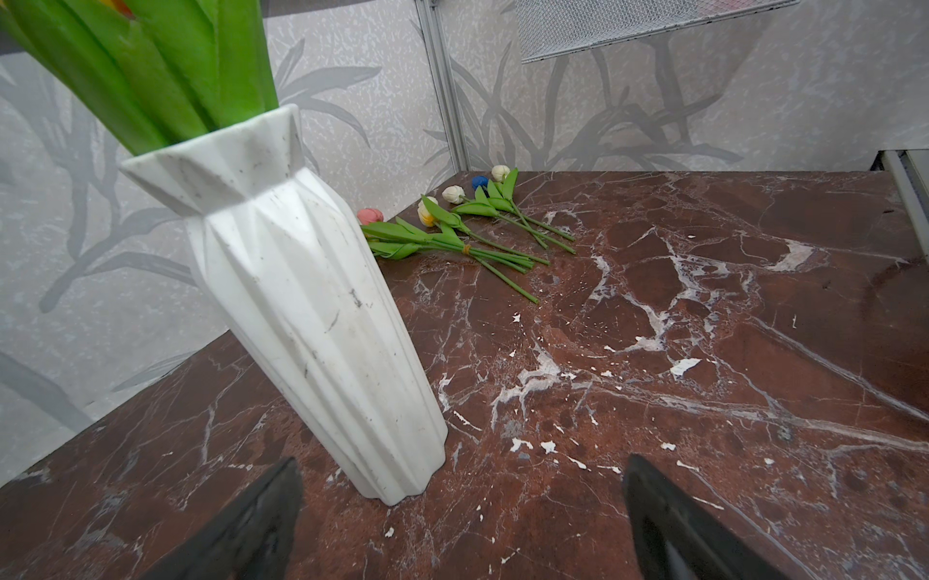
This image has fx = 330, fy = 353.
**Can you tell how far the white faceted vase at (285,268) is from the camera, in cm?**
14.6

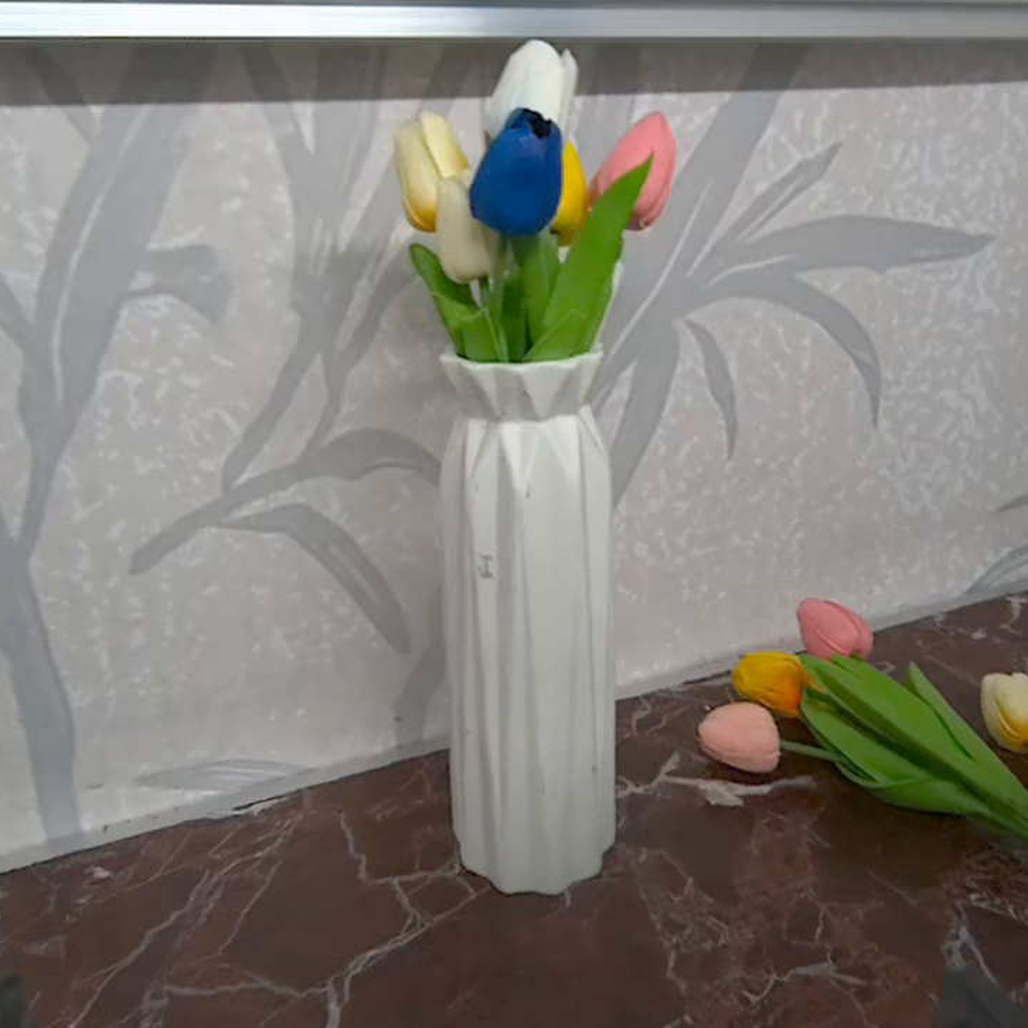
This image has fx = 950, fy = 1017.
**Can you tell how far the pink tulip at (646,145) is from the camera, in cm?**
40.3

